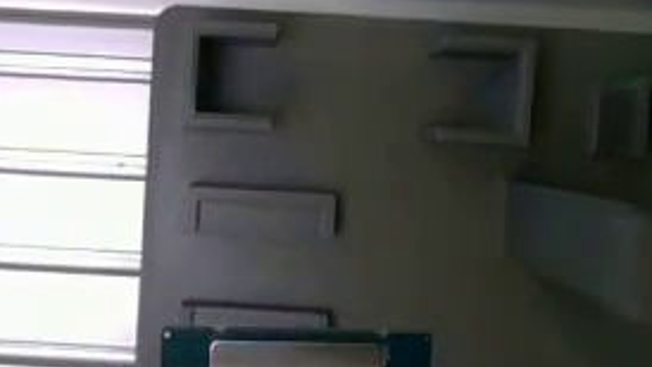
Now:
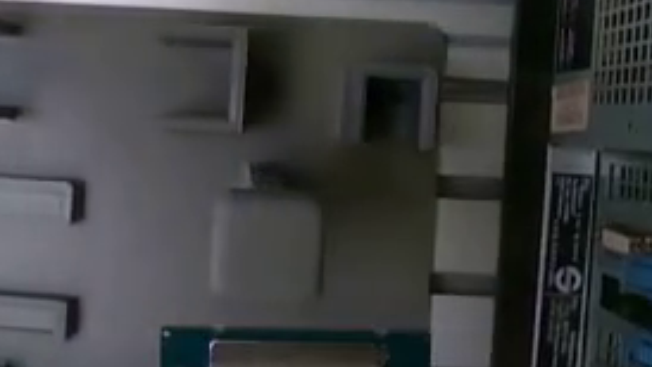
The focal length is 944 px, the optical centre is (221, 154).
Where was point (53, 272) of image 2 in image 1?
[309, 285]
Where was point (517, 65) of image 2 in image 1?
out of view
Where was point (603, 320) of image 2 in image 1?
out of view
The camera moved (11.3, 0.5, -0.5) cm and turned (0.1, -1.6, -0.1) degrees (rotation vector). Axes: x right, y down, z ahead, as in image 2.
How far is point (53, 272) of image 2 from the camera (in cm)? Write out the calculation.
Match in image 1: (309, 285)
Lens distortion: small
With the camera's turn undone = (309, 285) rotated by (-0.1, 1.6, 0.1) degrees = (335, 287)
Shift in x = 335 - 53 = 282 px
Pixels from centre = 335 - 221 = 114 px
Depth = (focal length * move right - pixels from centre * move ahead) / shift = (944 * 11.3 - 114 * (-0.5)) / 282 = (10667.2 - (-57)) / 282 = 10724.2 / 282 = 38.0 cm
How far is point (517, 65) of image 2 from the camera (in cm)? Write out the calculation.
Match in image 1: out of view, so can't triangulate
Depth: about 36.4 cm
